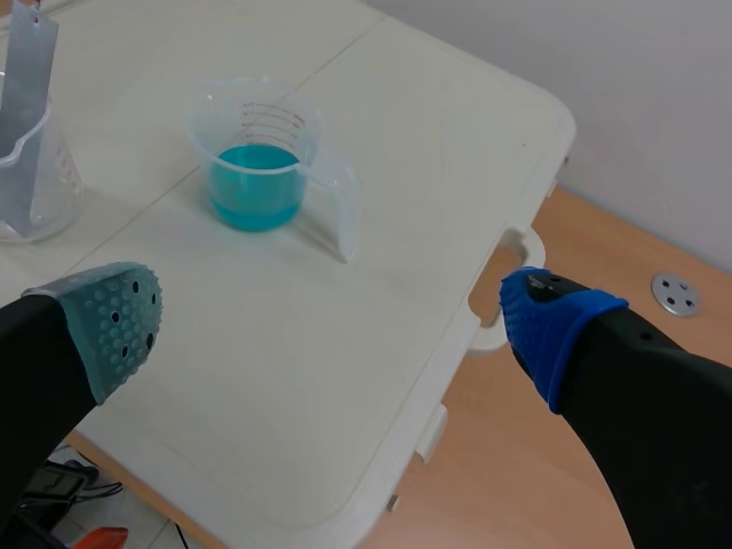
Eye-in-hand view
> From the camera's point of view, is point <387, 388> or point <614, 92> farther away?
point <614, 92>
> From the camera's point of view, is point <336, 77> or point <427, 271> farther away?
point <336, 77>
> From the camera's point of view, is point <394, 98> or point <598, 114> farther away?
point <598, 114>
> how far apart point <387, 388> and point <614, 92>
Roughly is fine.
~0.54 metres
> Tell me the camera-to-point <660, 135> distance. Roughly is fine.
~0.61 metres
